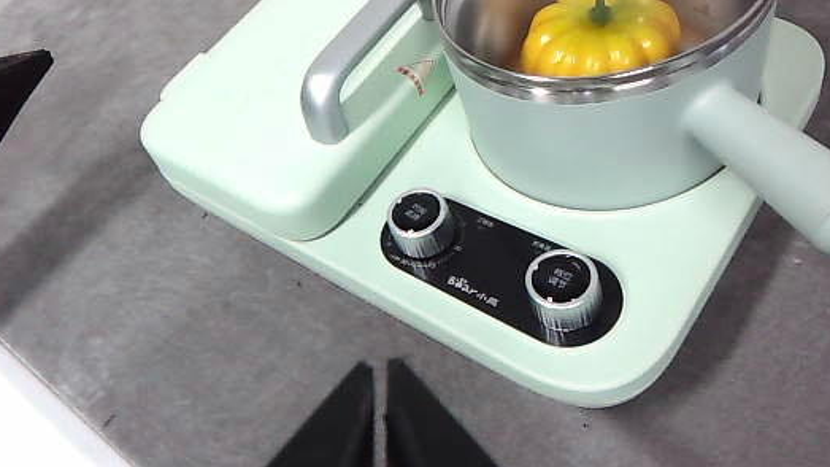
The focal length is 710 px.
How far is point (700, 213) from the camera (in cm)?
34.8
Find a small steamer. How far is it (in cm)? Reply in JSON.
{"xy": [619, 121], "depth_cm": 31.5}
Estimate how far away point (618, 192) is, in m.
0.35
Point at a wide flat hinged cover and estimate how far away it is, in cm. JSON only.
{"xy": [278, 113], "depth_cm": 43.6}
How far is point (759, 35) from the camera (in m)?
0.31
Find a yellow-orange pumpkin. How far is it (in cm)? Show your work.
Pixel: (599, 30)
Endpoints: (520, 46), (676, 14)
Span in pixels = sqrt((676 - 520)^2 + (46 - 14)^2) = 159 px
Actual span ≈ 7.7 cm
Depth = focal length * actual span / span in pixels = 710 * 7.7 / 159 = 34.4 cm
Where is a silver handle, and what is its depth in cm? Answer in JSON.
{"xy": [354, 56], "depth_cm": 39.3}
